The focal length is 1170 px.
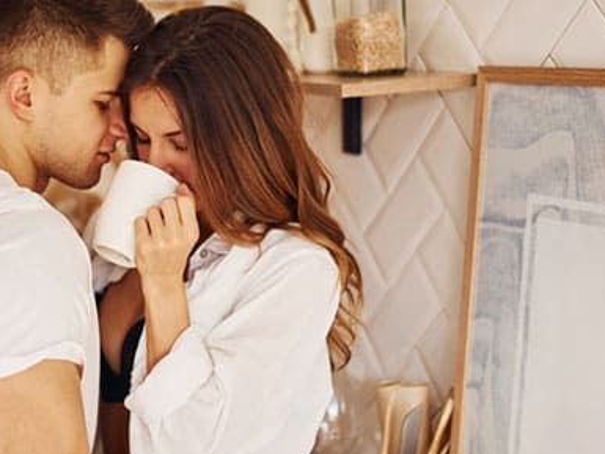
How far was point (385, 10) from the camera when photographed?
1.65 metres

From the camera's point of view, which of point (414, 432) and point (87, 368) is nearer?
point (87, 368)

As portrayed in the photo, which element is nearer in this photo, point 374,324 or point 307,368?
point 307,368

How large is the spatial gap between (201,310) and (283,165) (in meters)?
0.22

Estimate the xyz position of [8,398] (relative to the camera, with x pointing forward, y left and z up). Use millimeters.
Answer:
(1268, 322, -188)

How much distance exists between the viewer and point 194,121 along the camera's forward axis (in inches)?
58.8

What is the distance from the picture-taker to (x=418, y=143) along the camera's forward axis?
180 cm

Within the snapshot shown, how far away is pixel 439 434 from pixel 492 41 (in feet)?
1.83

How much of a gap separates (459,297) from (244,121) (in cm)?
46

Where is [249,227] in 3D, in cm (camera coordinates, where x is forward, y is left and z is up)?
(153, 7, 0)

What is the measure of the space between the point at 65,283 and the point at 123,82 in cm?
37

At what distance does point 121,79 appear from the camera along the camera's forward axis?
1565 millimetres

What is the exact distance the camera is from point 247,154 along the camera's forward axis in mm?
1499

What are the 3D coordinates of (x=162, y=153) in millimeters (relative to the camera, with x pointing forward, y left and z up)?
(1552, 187, 99)

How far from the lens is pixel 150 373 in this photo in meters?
1.45

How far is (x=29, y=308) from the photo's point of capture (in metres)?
1.27

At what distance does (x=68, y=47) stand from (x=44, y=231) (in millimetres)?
300

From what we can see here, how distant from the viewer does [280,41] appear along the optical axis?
182cm

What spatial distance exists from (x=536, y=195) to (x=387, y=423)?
0.42 m

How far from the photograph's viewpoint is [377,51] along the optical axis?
1.63m

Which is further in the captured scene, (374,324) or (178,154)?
(374,324)
